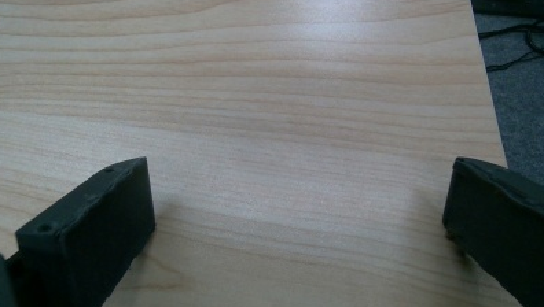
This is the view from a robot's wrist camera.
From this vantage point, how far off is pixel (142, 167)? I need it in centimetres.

7.7 centimetres

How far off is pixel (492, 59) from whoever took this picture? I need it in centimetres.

106.7 centimetres

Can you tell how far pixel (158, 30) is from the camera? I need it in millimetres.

136 millimetres

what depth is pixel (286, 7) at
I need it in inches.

5.6 inches

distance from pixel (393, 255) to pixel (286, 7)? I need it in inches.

4.6 inches

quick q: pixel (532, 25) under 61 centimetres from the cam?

no

